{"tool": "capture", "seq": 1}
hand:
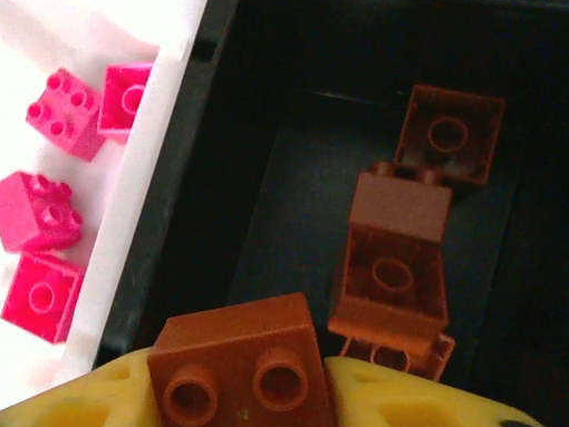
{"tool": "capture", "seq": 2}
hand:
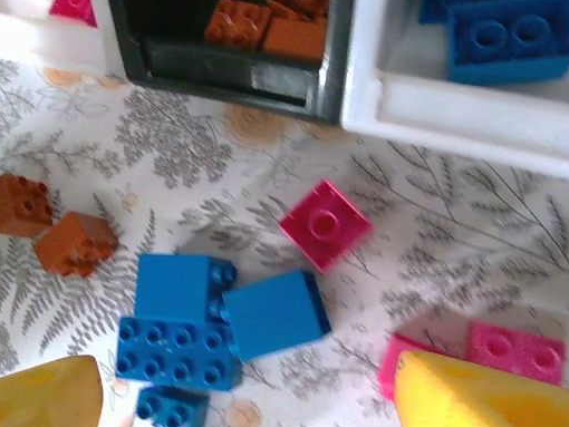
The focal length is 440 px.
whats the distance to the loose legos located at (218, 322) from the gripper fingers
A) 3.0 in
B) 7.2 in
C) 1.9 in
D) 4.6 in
D)

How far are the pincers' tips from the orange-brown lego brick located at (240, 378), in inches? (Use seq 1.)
0.6 in

